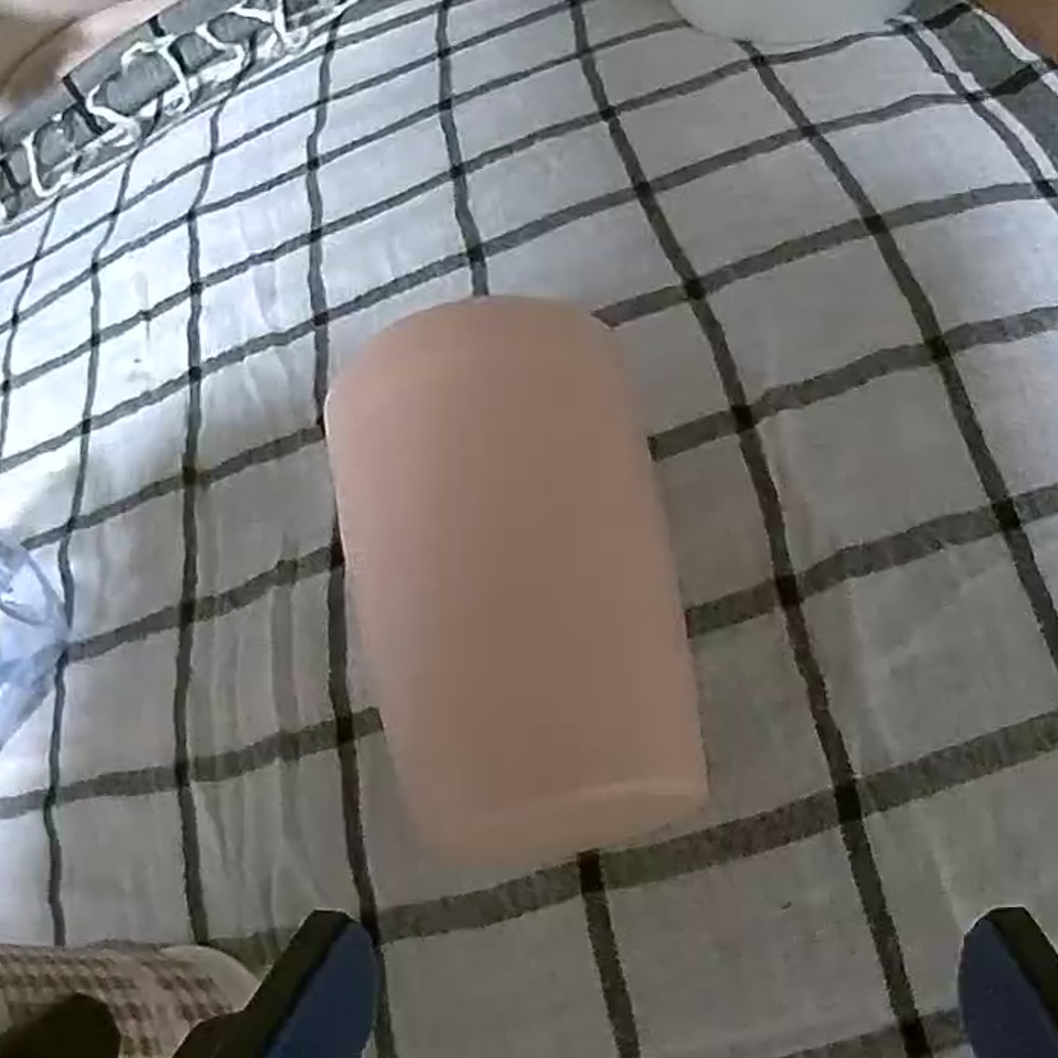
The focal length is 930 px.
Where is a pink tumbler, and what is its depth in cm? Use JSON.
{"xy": [507, 564], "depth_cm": 17.6}
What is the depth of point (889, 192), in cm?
25.9
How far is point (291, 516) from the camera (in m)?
0.268
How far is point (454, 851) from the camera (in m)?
0.174
